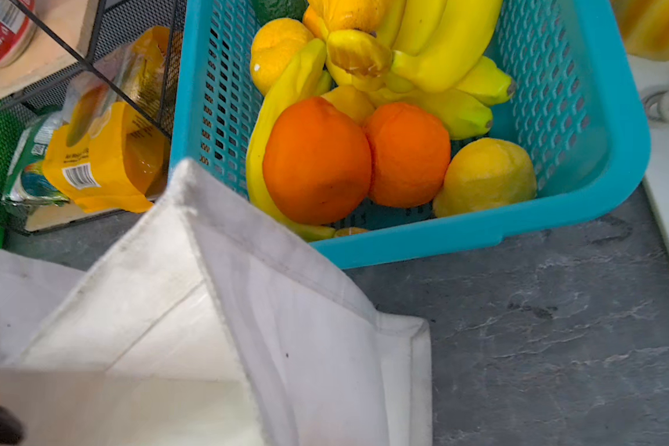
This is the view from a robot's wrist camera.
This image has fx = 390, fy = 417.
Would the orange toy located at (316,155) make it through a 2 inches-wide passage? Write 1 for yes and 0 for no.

0

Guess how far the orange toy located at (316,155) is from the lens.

9.4 inches or so.

